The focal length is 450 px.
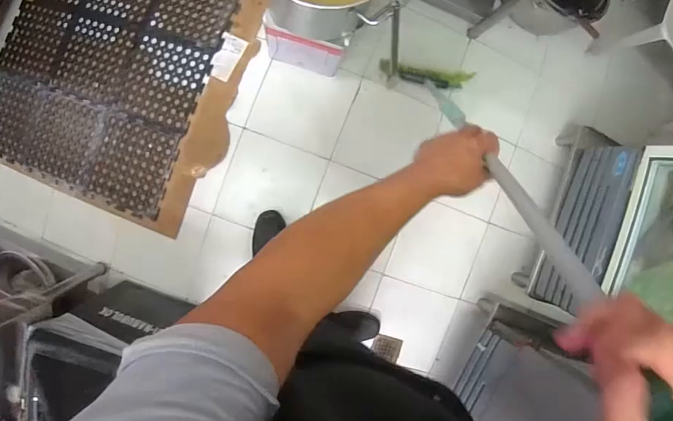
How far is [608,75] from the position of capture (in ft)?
5.081

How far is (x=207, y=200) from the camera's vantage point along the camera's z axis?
57.03 inches

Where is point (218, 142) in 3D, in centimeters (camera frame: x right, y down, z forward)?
(-39.6, -22.7, 143.8)

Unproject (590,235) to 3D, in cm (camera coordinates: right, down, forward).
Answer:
(74.9, 7.0, 116.6)

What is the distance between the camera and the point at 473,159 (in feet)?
1.886

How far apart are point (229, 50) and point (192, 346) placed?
1328 millimetres

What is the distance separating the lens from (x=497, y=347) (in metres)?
1.169

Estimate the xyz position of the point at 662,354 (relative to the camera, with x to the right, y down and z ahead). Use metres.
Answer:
(0.183, 0.081, 0.193)

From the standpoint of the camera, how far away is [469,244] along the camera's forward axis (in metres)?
1.570

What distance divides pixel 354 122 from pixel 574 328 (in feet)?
4.224

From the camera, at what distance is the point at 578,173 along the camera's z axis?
132.0cm

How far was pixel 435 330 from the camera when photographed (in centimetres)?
158.5

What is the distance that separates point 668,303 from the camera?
0.937 meters

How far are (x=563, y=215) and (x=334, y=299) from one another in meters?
1.154

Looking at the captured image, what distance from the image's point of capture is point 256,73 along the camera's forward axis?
4.712ft
